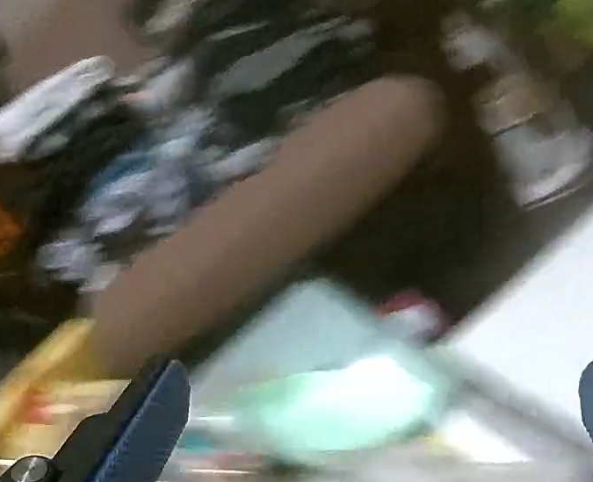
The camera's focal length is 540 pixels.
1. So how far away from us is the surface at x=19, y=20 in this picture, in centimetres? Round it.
118 centimetres
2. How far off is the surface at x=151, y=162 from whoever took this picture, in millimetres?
904 millimetres
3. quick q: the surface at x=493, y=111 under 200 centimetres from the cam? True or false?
True
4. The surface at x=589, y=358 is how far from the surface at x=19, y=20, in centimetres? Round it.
141 centimetres
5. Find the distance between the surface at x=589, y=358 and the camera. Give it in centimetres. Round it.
33 centimetres
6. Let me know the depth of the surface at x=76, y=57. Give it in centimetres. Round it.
119 centimetres
